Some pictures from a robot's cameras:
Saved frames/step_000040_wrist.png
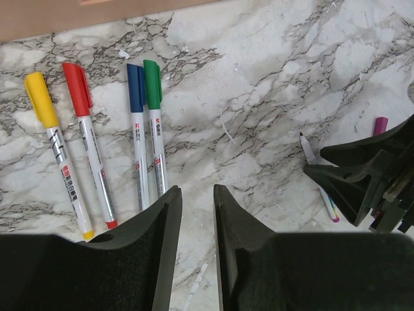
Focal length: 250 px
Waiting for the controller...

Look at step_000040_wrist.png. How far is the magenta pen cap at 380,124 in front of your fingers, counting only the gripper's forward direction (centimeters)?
About 16.1 cm

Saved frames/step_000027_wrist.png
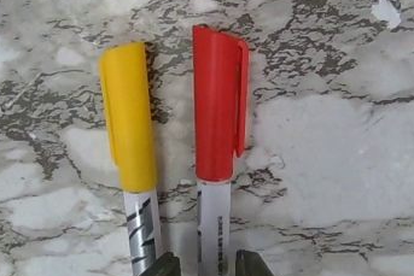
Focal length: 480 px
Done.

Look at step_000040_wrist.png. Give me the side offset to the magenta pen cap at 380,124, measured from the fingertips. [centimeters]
23.1 cm to the right

